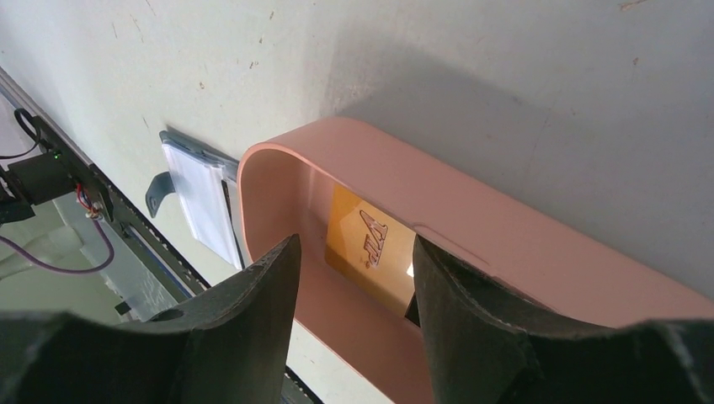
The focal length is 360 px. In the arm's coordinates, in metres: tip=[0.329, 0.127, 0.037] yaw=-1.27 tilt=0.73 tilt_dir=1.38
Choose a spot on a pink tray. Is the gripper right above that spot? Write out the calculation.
Pink tray: pixel (571, 273)
Where the gripper would land: (381, 222)
Error right in the image ≈ 0.074 m
Error up in the image ≈ 0.025 m (as if seen from straight overhead; perspective puts the point's pixel below the landing spot)
Image right, in the arm's axes = (cos(yaw), sin(yaw)) = (cos(-1.27), sin(-1.27)) = (0.296, -0.955)
Image up, in the arm's axes = (-sin(yaw), cos(yaw)) = (0.955, 0.296)
Move = error right * image right + error up * image up = 0.074 * (0.296, -0.955) + 0.025 * (0.955, 0.296) = (0.046, -0.063) m
New position = tip + move = (0.329, 0.127) + (0.046, -0.063) = (0.375, 0.064) m
Distance to move = sqrt(0.046^2 + (-0.063)^2) = 0.078 m
Lined up (within 0.02 m)? 0.078 >= 0.02, so no
